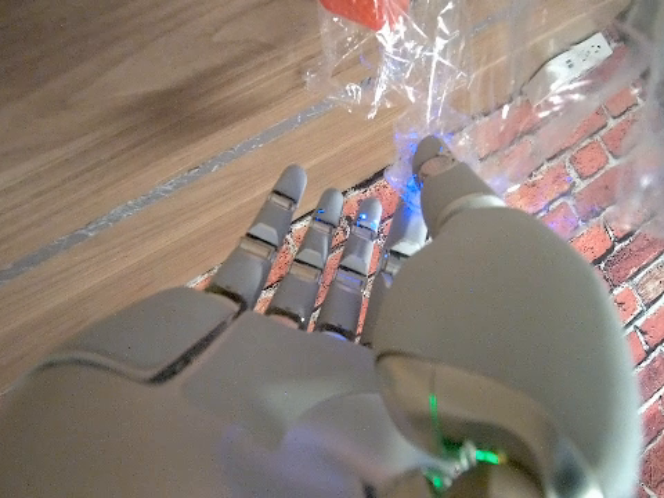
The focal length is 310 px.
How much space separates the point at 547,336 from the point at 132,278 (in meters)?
0.410

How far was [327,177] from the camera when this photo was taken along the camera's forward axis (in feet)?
1.415

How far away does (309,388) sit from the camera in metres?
0.065

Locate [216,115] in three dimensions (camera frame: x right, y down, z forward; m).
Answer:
(-0.074, -0.080, 0.212)

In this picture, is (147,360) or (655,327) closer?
(147,360)

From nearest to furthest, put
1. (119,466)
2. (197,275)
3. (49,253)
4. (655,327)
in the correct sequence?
(119,466), (49,253), (197,275), (655,327)

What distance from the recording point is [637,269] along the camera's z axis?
22.73 inches

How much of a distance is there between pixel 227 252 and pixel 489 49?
0.420m

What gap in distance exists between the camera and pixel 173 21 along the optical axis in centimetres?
14.6

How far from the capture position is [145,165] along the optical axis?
21.8 centimetres

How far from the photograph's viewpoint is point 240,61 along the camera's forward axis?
18.3 cm

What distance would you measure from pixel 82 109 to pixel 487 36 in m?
0.360

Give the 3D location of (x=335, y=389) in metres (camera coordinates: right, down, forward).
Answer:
(0.001, 0.028, 0.065)

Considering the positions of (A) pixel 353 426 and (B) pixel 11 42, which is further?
(B) pixel 11 42

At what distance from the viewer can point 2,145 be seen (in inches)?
6.16

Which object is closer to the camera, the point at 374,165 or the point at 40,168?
the point at 40,168

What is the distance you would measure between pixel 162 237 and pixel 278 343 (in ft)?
0.965

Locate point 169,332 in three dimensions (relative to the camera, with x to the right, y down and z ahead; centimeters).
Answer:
(-3.4, 1.7, 6.9)

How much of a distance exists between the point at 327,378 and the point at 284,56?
190 mm

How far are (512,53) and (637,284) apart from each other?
0.520 m

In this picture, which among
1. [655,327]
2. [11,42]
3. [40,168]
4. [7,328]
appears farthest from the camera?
[655,327]

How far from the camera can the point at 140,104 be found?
0.175 meters

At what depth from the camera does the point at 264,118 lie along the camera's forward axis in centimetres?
24.0
